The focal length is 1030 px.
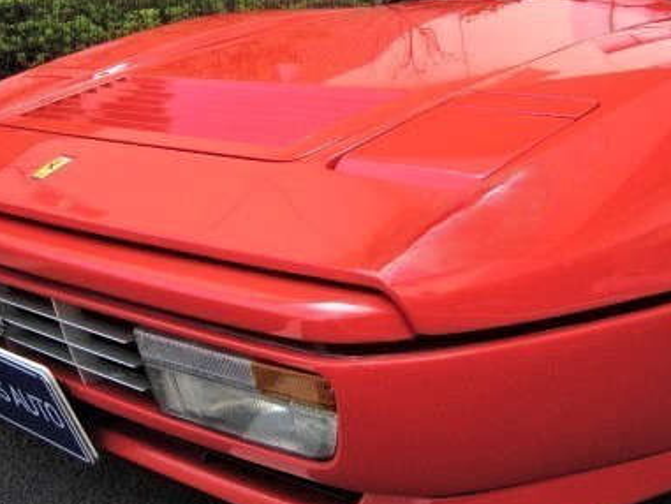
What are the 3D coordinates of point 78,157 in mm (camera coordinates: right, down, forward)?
(-479, -176, 1942)

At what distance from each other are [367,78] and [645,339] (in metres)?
0.80

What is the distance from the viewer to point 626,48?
192 cm

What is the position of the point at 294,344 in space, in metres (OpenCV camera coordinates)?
(-0.06, 0.13, 1.45)

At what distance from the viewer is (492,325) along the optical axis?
1425mm

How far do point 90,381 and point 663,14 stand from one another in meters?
1.43

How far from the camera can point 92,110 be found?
221 centimetres

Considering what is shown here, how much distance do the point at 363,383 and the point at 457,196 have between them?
31 cm

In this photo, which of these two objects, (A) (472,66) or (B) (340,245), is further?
(A) (472,66)

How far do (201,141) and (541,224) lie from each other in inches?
27.1

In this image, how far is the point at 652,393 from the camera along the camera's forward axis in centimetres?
159

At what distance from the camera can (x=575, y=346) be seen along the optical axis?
1481mm

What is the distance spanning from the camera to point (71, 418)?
1.79 m

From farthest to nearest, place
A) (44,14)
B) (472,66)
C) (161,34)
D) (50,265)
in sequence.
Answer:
(44,14) > (161,34) > (472,66) > (50,265)

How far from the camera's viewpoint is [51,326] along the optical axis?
180 centimetres

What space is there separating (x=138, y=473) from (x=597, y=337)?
1.22m

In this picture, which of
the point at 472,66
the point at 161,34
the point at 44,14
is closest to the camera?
the point at 472,66

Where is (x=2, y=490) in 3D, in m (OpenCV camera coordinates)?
(-0.73, 0.52, 2.31)

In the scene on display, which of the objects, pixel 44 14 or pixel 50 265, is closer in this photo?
pixel 50 265

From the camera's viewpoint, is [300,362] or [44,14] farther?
[44,14]

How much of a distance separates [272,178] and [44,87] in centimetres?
104

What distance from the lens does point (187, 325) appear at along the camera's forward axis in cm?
154

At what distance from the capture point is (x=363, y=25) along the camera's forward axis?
8.25ft
